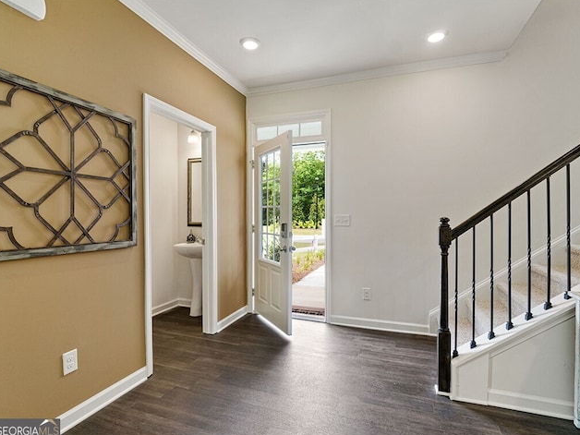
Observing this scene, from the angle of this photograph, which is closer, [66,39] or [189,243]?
[66,39]

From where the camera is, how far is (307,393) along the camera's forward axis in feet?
6.83

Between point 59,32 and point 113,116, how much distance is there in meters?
0.49

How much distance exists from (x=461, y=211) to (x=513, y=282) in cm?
78

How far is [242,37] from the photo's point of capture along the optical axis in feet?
8.57

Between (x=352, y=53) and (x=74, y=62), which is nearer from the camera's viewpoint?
(x=74, y=62)

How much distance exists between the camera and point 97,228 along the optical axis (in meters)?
1.94

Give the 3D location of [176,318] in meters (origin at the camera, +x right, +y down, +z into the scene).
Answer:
(-1.33, 1.18, 3.62)

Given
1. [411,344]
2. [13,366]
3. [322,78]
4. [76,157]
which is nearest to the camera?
[13,366]

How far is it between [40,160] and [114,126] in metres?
0.54

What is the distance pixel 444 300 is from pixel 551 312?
57 centimetres

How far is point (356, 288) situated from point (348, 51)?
236cm

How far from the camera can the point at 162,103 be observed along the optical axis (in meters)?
2.43

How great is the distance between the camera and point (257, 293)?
12.0 feet

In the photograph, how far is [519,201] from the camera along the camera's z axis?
2854 mm

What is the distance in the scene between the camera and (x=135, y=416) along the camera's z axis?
186cm

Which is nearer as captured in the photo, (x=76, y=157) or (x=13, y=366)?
(x=13, y=366)

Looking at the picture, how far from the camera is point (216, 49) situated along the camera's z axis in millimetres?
2814

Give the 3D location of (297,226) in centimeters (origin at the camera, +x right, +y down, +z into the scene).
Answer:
(22, 26, 873)

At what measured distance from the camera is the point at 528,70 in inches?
111

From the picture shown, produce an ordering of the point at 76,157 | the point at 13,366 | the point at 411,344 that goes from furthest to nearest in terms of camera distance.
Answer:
the point at 411,344
the point at 76,157
the point at 13,366

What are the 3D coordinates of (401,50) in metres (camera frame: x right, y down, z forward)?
(1.02, -1.53, 2.84)

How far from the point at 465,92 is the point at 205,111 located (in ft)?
8.26
